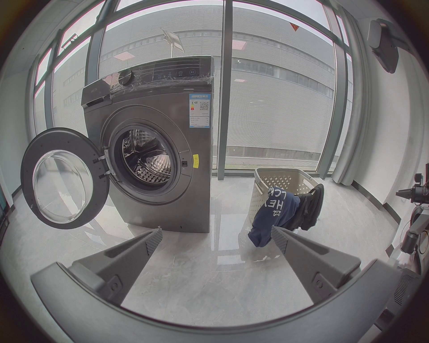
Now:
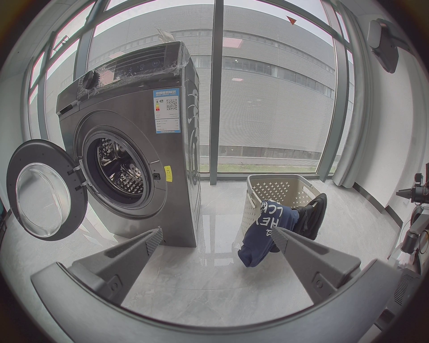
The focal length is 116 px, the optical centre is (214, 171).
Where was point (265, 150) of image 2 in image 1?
[266, 150]
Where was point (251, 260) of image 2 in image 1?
[260, 240]
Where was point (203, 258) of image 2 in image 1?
[216, 243]
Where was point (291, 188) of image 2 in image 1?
[293, 180]
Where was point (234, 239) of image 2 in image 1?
[241, 227]
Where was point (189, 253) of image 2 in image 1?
[203, 238]
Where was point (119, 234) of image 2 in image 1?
[133, 224]
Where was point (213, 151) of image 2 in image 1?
[222, 149]
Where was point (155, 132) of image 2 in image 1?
[188, 126]
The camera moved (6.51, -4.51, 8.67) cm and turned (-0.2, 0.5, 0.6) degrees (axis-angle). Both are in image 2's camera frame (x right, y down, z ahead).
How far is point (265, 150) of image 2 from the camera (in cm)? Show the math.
In image 1: (266, 150)
Lens distortion: small
Corrected for the turn = (266, 150) rotated by (0.2, -0.5, -0.6) degrees = (265, 149)
Disparity in y = 149 − 150 = -1 px, too small to triangulate
Depth by eye ≈ 116.5 cm
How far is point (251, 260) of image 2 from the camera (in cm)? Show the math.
In image 1: (260, 240)
Lens distortion: too large to triangulate
Depth by eye ≈ 39.4 cm
